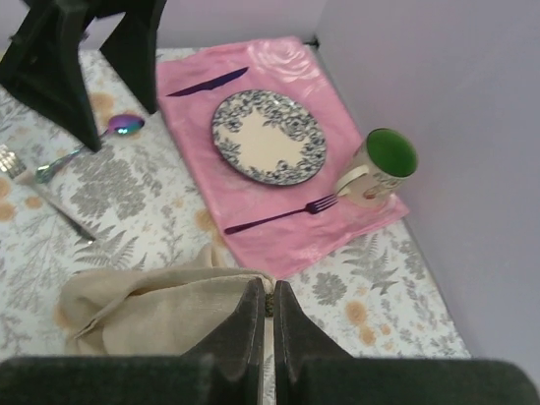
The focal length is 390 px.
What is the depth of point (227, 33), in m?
0.812
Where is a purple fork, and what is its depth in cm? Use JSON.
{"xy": [315, 206], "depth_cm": 68.9}
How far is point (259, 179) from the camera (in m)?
0.663
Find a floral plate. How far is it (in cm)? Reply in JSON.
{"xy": [272, 142], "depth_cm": 72.0}
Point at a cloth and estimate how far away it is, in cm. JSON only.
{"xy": [284, 246], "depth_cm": 63.6}
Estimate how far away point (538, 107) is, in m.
0.518
